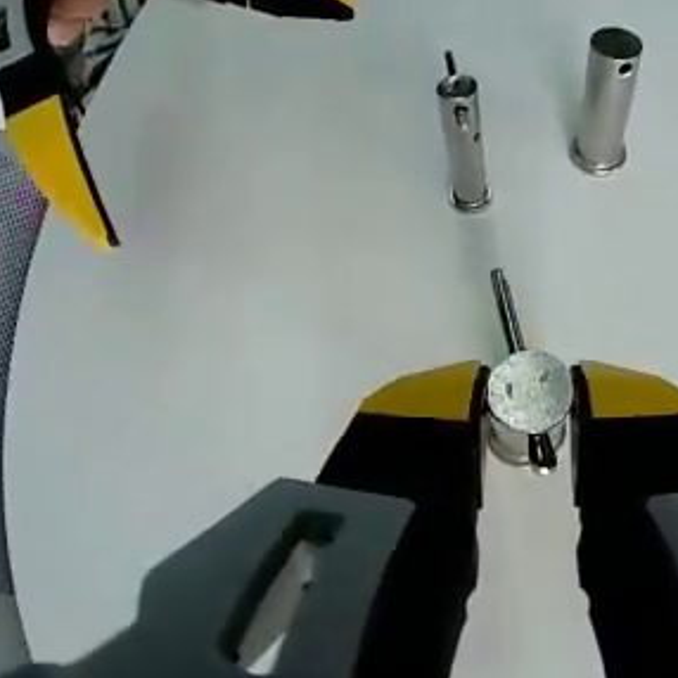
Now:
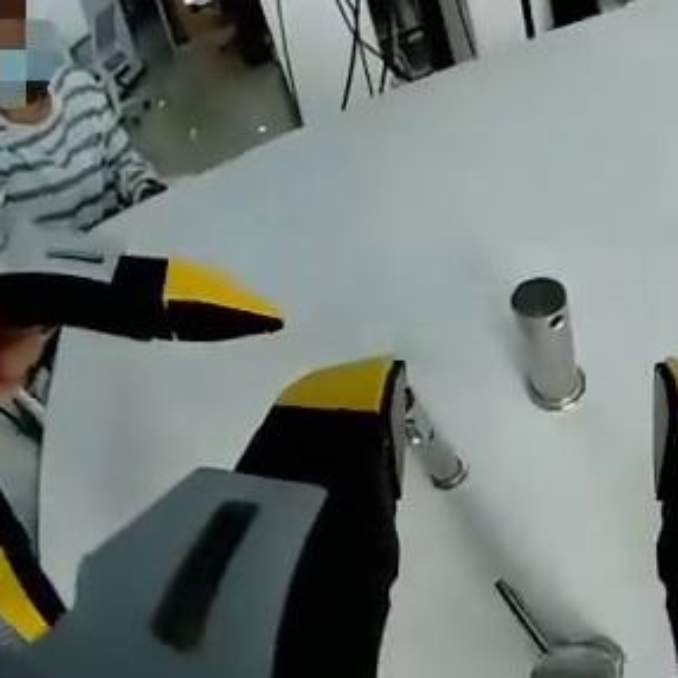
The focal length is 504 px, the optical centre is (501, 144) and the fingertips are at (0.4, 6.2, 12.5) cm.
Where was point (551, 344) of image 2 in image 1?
[613, 96]
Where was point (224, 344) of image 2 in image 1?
[291, 23]
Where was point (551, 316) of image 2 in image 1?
[623, 62]
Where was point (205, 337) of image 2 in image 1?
[275, 11]
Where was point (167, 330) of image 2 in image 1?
out of view
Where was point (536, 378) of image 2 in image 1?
[583, 139]
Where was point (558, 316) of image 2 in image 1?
[628, 64]
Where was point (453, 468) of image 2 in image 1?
[478, 193]
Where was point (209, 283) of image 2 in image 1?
out of view
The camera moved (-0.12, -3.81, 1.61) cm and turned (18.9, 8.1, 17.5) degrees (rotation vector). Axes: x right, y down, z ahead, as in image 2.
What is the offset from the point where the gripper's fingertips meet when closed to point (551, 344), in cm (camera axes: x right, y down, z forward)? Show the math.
Match in image 1: (613, 96)
Lens distortion: too large to triangulate
Estimated depth ≈ 17.0 cm
Right of the camera ≈ 1.8 cm
Down from the camera ≈ 7.2 cm
Offset = (right, down, depth) - fingertips = (1.8, 7.2, 17.0) - (0.4, 6.2, 12.5) = (1.4, 1.0, 4.5) cm
Is that point where the fingertips would close? no
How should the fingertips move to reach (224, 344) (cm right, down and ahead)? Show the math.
Match in image 1: (291, 23)
Lens distortion: too large to triangulate
Estimated depth ≈ 24.4 cm
Right of the camera ≈ -16.2 cm
Down from the camera ≈ 11.7 cm
Offset = (right, down, depth) - fingertips = (-16.2, 11.7, 24.4) - (0.4, 6.2, 12.5) = (-16.6, 5.5, 11.9) cm
Is that point where the fingertips would close? no
